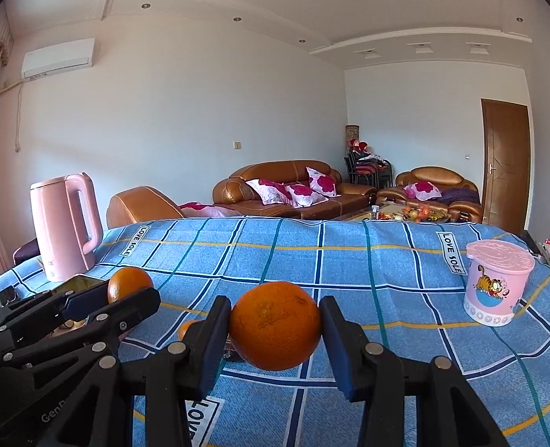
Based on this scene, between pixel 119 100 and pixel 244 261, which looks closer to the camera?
pixel 244 261

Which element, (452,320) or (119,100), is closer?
(452,320)

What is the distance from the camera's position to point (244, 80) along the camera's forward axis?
2.686 metres

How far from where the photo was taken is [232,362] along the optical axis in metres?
0.200

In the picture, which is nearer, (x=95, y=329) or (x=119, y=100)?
(x=95, y=329)

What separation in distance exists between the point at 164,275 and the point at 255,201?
206.2cm

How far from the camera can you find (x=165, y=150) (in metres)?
2.229

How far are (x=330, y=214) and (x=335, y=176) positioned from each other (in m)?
1.193

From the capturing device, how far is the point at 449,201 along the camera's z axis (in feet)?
8.408

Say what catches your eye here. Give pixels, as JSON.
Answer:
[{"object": "pink lidded cartoon tub", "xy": [499, 283]}]

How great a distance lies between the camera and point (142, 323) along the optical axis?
0.250 m

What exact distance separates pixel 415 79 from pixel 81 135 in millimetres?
4751

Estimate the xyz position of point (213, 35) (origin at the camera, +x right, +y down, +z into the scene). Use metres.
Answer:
(-0.749, -2.365, 2.258)

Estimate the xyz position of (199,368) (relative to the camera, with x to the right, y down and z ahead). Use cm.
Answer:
(-2.5, 4.7, 6.6)

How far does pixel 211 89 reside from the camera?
2428 mm

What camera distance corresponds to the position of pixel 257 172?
2786 millimetres

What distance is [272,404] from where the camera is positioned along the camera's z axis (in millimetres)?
152

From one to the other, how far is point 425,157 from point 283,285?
4.219 m
